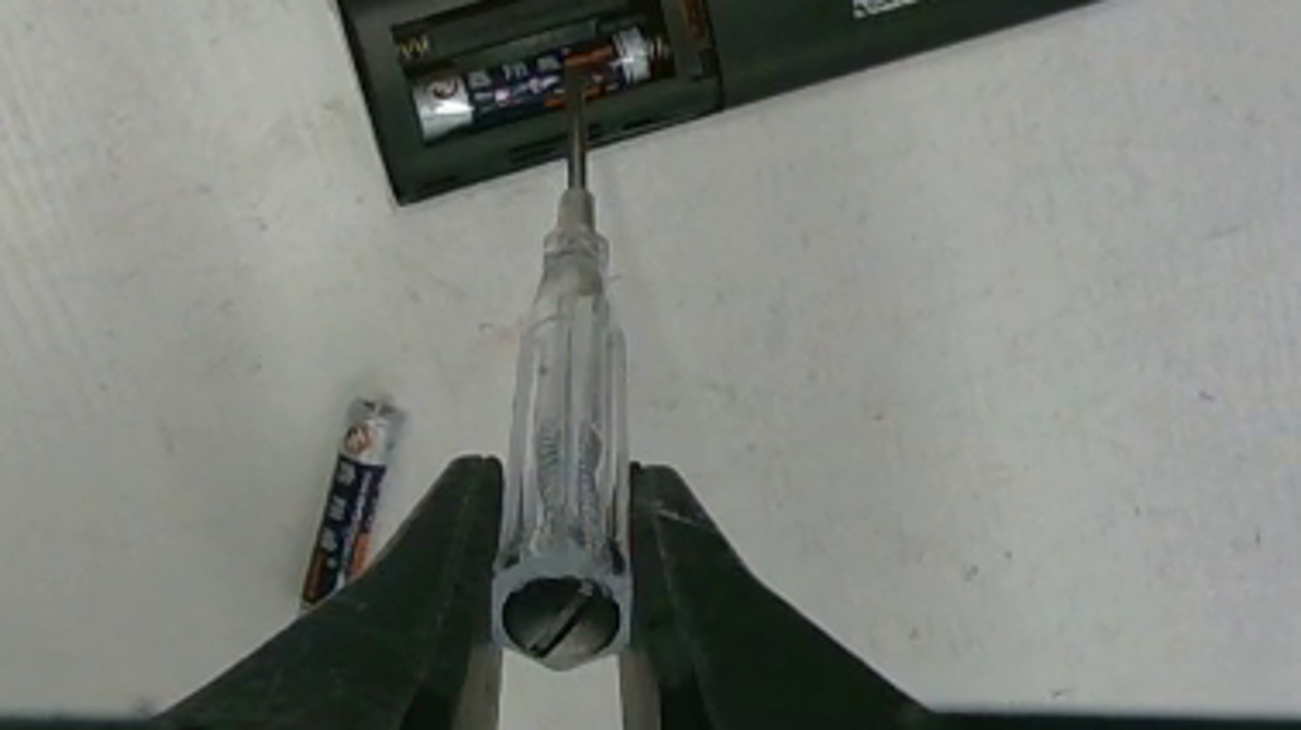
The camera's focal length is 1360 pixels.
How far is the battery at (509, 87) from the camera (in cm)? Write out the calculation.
Real size ≈ 4.5 cm
Opposite edges: (416, 112), (662, 48)
Size in pixels = √((662 - 416)² + (112 - 48)²) = 254 px
Depth = focal length · real size / size in pixels = 1360 · 4.5 / 254 = 24.1 cm
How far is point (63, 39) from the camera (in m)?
0.23
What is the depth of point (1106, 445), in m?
0.29
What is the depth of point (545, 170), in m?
0.25
